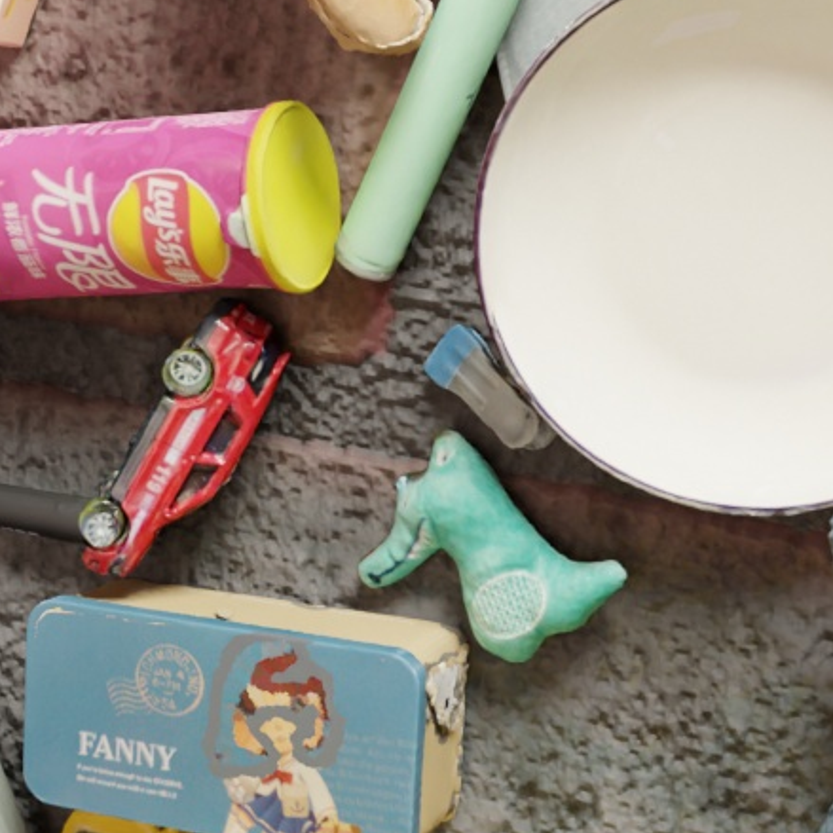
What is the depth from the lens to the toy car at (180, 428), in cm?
68.3
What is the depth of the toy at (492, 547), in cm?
66.3
